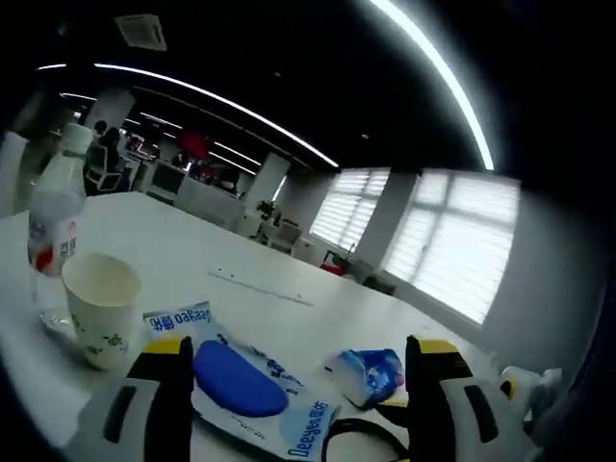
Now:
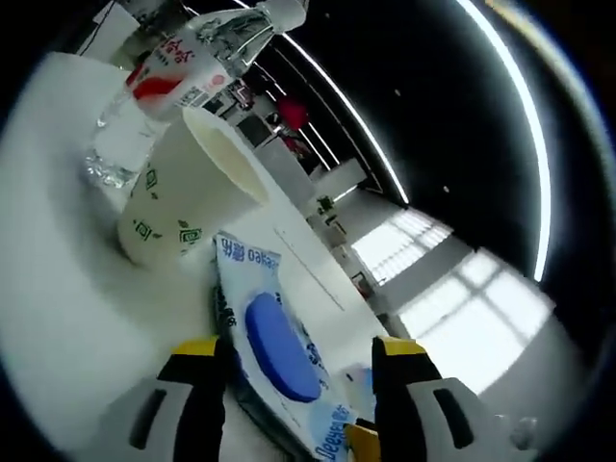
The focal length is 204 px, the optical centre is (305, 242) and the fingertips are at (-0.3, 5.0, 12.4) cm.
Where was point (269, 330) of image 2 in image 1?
[216, 370]
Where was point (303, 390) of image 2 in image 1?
[265, 406]
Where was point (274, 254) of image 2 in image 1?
[202, 304]
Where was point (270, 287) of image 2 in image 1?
[210, 333]
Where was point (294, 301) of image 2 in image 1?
[241, 331]
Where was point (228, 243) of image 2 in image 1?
[156, 320]
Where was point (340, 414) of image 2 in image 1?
[317, 410]
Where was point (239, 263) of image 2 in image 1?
[171, 330]
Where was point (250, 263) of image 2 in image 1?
[181, 325]
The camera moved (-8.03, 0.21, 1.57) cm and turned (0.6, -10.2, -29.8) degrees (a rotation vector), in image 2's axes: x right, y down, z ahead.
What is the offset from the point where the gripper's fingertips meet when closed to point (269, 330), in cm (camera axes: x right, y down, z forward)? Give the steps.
Same point in image 1: (216, 370)
Lens distortion: too large to triangulate
Depth ~ 15.1 cm
Right of the camera ~ -2.8 cm
Down from the camera ~ 7.1 cm
From the fingertips = (right, down, depth) - fingertips = (-2.8, 7.1, 15.1) - (-0.3, 5.0, 12.4) = (-2.5, 2.1, 2.7) cm
Between the fingers? no
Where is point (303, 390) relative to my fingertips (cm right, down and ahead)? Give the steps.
Same point in image 1: (265, 406)
Lens distortion: too large to triangulate
Depth ~ 13.0 cm
Right of the camera ~ -0.1 cm
Down from the camera ~ 11.6 cm
From the fingertips = (right, down, depth) - fingertips = (-0.1, 11.6, 13.0) - (-0.3, 5.0, 12.4) = (0.2, 6.6, 0.6) cm
Between the fingers? no
